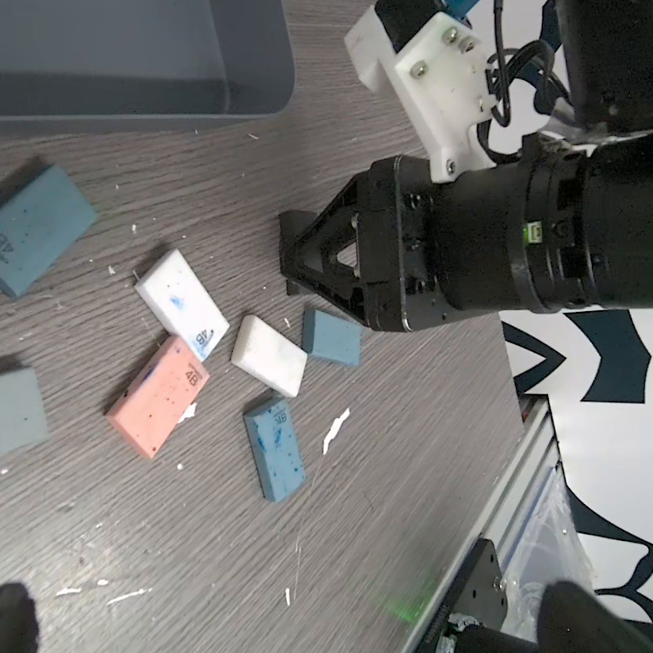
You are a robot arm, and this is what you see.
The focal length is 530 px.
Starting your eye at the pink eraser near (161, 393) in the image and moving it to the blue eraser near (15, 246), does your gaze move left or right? left
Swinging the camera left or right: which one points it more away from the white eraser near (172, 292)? right
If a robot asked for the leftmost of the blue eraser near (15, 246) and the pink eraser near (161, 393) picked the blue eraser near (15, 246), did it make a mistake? no
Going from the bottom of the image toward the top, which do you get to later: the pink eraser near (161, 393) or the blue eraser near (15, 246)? the blue eraser
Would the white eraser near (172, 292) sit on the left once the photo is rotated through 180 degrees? no
